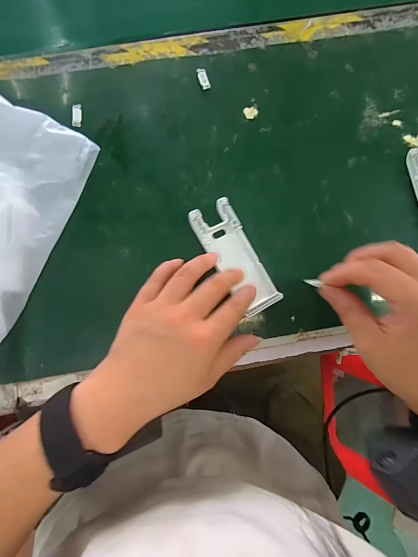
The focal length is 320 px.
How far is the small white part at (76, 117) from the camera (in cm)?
31.6
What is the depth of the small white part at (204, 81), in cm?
32.5
